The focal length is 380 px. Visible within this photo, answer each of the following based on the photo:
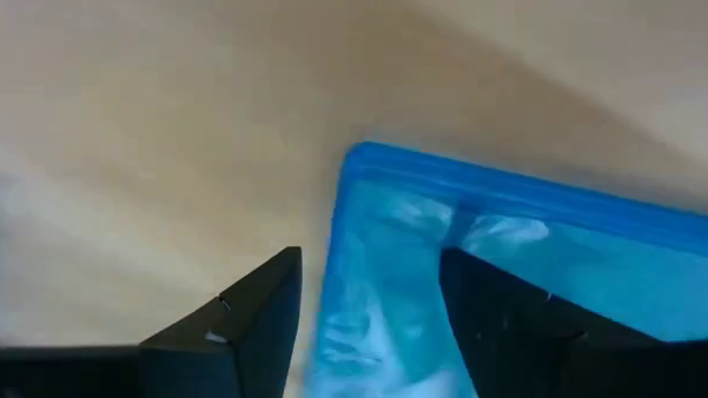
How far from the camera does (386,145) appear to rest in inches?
4.36

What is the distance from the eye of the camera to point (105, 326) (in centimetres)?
18.5

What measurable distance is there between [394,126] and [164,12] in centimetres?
6.4

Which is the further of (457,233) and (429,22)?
(457,233)

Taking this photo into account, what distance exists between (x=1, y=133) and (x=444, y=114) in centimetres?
13.7

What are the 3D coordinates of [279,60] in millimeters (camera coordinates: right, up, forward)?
(-19, 35, 98)

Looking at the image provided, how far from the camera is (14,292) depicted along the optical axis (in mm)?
172

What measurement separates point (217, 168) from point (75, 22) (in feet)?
0.168

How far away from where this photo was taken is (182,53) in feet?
0.321

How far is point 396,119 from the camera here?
10.6cm

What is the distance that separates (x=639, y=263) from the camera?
11.3 cm

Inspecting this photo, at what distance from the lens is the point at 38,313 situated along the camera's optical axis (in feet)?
0.596

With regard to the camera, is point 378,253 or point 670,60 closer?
point 670,60

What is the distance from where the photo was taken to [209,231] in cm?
13.9

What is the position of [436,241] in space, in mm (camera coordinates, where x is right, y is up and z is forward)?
(25, -13, 118)

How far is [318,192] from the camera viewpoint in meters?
0.125

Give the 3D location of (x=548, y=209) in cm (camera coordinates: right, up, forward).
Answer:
(5.4, -0.3, 10.7)

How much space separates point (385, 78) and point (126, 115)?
2.99 inches

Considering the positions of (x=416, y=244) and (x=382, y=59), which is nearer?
(x=382, y=59)

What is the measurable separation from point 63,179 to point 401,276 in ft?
0.394

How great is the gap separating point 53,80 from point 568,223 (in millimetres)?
151
